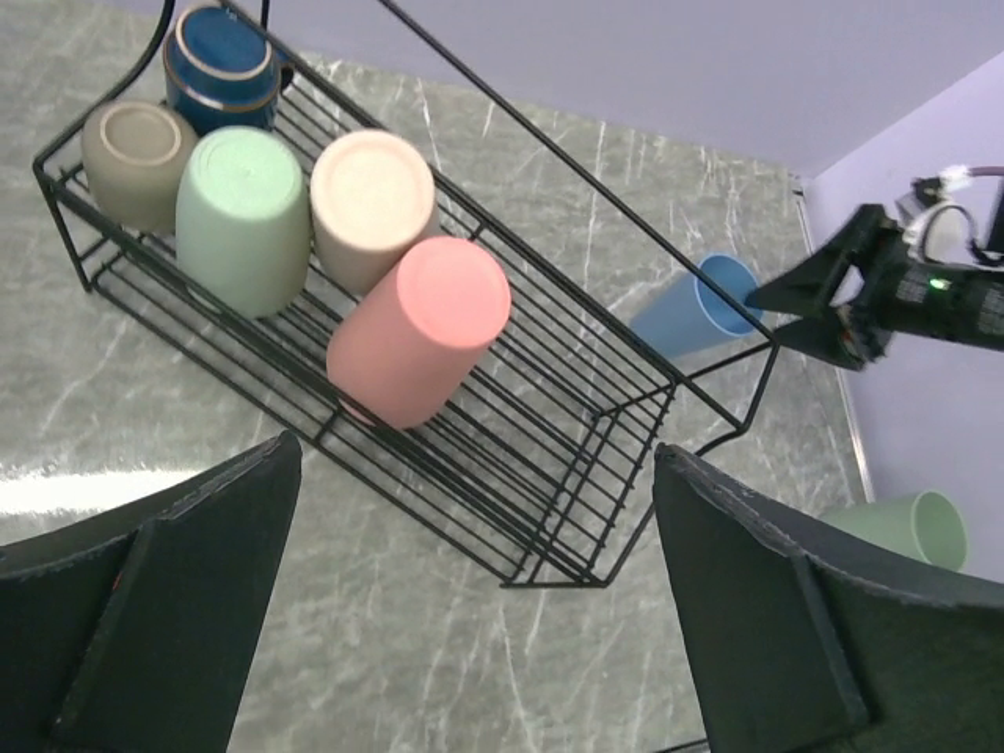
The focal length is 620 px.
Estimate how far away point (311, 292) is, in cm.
55.7
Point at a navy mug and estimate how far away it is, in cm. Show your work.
Location: (218, 63)
Edge pixels: (164, 73), (278, 63)
Apparent span = √((278 - 164)² + (73 - 63)²) = 114 px
True span ≈ 6.3 cm
Depth = focal length × true span / apparent span = 620 × 6.3 / 114 = 34.3 cm
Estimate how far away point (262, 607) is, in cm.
12.8
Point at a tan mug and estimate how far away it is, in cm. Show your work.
Location: (138, 157)
Edge pixels: (117, 221), (148, 101)
Apparent span = √((148 - 117)² + (221 - 101)²) = 124 px
True span ≈ 7.1 cm
Depth = focal length × true span / apparent span = 620 × 7.1 / 124 = 35.5 cm
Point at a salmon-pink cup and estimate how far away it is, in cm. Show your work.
Location: (421, 327)
Edge pixels: (373, 289), (473, 367)
Apparent span = √((473 - 373)² + (367 - 289)²) = 127 px
True span ≈ 6.6 cm
Depth = focal length × true span / apparent span = 620 × 6.6 / 127 = 32.2 cm
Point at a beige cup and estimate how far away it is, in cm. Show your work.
Location: (374, 189)
Edge pixels: (316, 247), (419, 155)
Apparent span = √((419 - 316)² + (247 - 155)²) = 138 px
True span ≈ 7.1 cm
Depth = focal length × true span / apparent span = 620 × 7.1 / 138 = 31.9 cm
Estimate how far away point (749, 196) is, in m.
0.851
